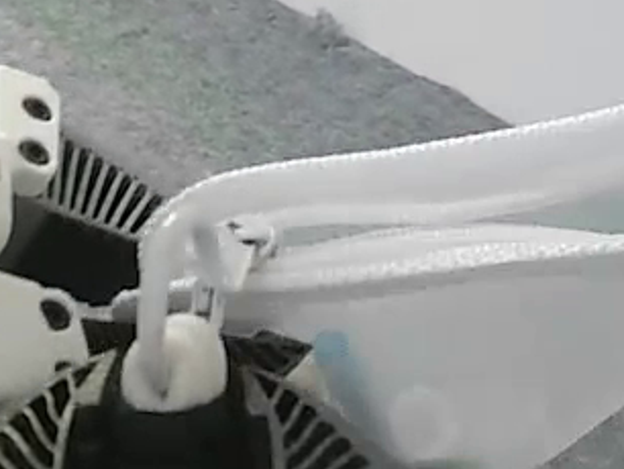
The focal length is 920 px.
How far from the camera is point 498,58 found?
605mm

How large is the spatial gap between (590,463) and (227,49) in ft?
1.17

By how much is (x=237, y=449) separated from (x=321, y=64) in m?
0.52

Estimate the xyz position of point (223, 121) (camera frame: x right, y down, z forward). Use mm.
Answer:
(-53, -68, 548)

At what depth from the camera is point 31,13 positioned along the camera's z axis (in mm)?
618

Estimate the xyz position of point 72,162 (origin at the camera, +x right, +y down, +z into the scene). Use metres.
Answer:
(-0.047, -0.014, 0.175)

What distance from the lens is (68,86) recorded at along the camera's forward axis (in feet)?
1.81

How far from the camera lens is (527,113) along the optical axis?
60.4 centimetres

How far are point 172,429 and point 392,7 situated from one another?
0.56 m

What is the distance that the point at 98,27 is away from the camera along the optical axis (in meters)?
0.61

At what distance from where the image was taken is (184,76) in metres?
0.58

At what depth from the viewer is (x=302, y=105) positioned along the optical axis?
575mm

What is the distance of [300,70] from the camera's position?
0.61 metres
